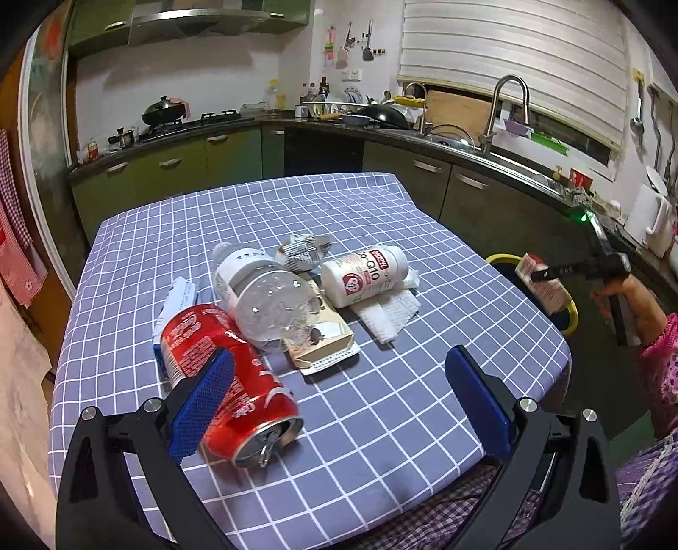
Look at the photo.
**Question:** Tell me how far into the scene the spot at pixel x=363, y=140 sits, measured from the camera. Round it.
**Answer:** The depth is 99 centimeters.

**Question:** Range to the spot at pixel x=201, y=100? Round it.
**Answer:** The depth is 143 centimeters.

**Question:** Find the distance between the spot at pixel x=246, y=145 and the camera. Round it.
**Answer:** It's 144 centimeters away.

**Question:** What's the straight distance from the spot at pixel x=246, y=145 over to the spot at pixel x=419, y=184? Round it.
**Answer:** 115 centimeters or so.

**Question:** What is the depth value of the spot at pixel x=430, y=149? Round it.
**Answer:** Estimated at 80 centimeters.

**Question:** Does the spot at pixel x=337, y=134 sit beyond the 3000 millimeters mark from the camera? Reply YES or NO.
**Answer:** NO

